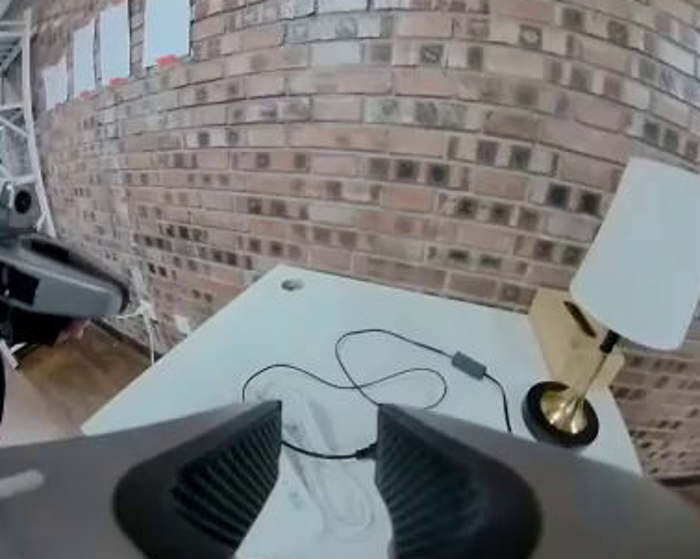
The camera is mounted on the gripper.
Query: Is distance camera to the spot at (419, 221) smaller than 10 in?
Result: nope
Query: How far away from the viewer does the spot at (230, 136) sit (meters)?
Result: 0.649 m
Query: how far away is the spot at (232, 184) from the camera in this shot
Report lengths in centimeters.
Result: 71.2 cm
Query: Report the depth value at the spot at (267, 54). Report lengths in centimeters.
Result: 52.8 cm
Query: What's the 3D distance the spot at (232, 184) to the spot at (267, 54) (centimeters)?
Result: 35.0 cm
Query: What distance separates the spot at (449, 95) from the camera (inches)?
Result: 18.9 in
